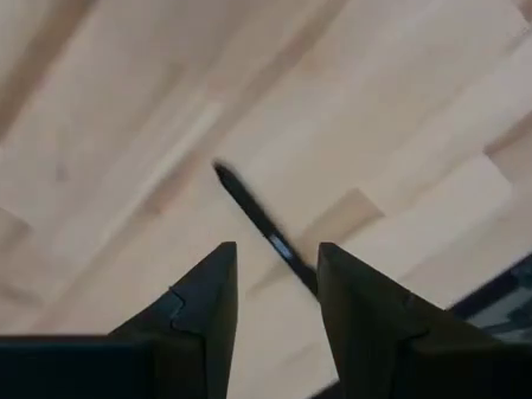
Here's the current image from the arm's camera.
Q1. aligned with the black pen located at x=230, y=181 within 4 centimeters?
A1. Yes.

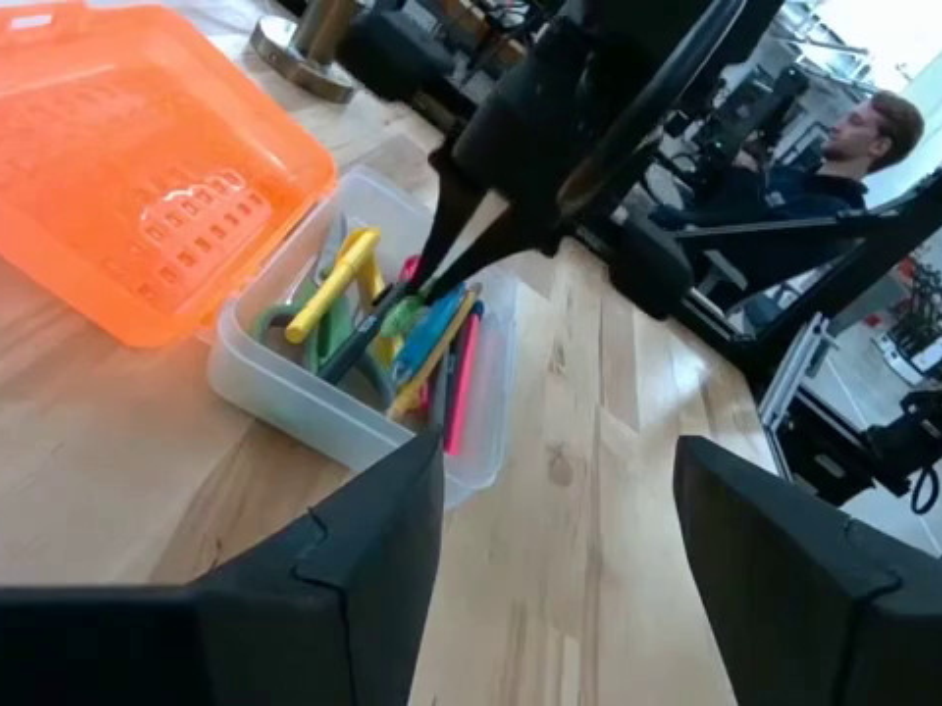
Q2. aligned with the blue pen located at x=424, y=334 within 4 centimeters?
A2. No.

